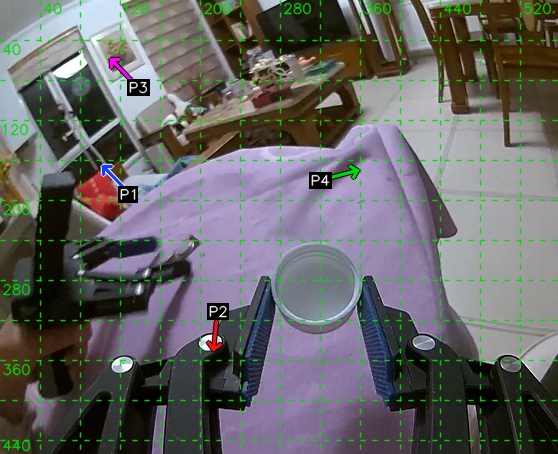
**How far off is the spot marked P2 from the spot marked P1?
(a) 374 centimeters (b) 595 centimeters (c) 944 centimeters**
(a)

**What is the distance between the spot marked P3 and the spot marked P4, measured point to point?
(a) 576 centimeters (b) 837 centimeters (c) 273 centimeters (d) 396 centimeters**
(d)

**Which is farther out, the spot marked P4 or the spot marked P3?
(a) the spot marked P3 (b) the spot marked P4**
(a)

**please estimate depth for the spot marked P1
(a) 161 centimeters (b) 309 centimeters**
(b)

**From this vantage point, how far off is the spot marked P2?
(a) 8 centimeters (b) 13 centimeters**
(a)

